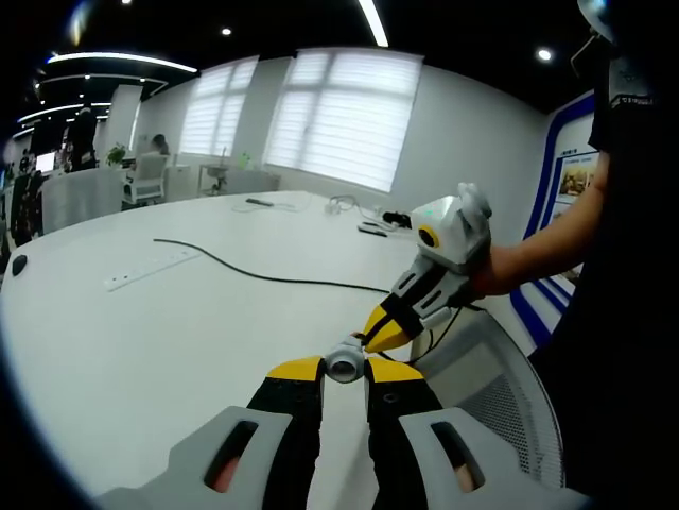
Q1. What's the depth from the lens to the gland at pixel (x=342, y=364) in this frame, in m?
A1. 0.11

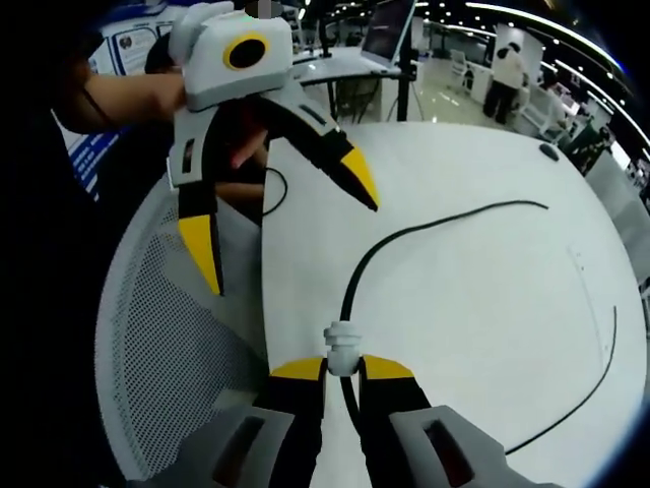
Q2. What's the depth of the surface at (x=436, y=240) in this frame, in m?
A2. 0.28

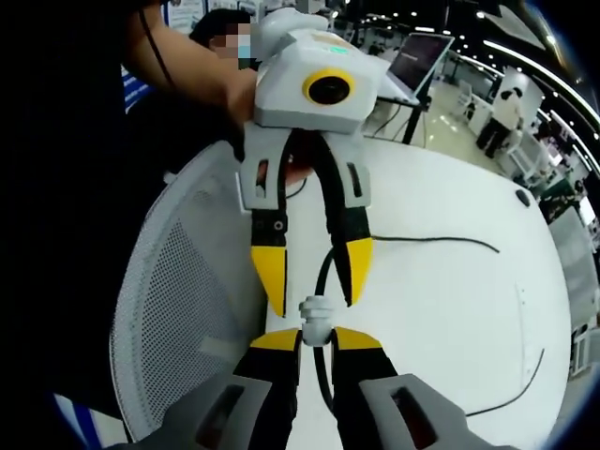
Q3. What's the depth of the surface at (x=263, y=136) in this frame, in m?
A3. 0.12

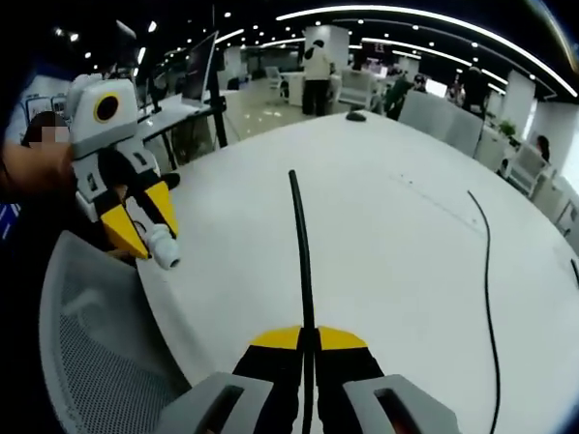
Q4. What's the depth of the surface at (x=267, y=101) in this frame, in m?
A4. 4.09

